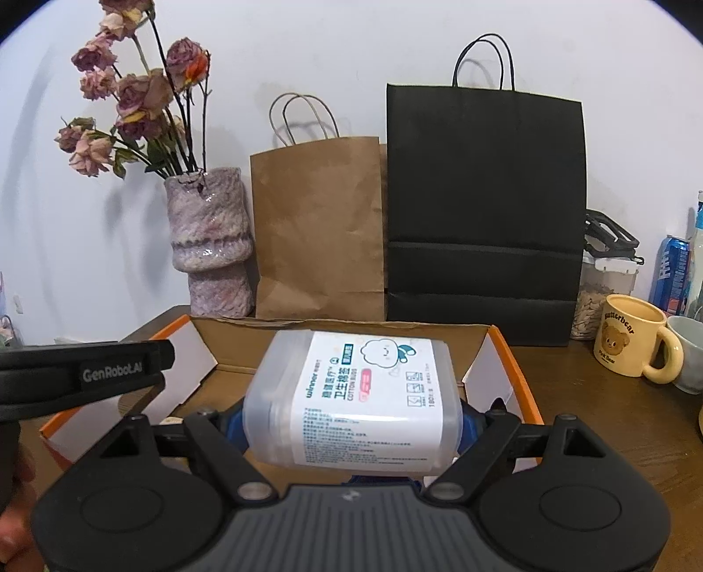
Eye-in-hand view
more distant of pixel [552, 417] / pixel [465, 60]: pixel [465, 60]
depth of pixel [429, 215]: 362 millimetres
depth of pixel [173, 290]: 618 millimetres
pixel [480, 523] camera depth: 46 millimetres
